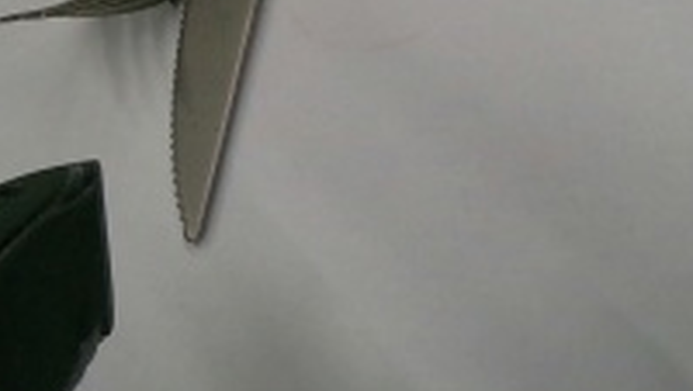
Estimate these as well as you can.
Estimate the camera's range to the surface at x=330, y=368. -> That's 12.7 cm.
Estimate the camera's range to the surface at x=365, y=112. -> That's 15.4 cm.
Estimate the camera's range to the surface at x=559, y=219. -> That's 13.3 cm.
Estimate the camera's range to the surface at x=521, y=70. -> That's 15.2 cm.
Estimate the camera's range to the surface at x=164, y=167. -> That's 15.6 cm.
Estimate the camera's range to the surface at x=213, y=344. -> That's 13.3 cm.
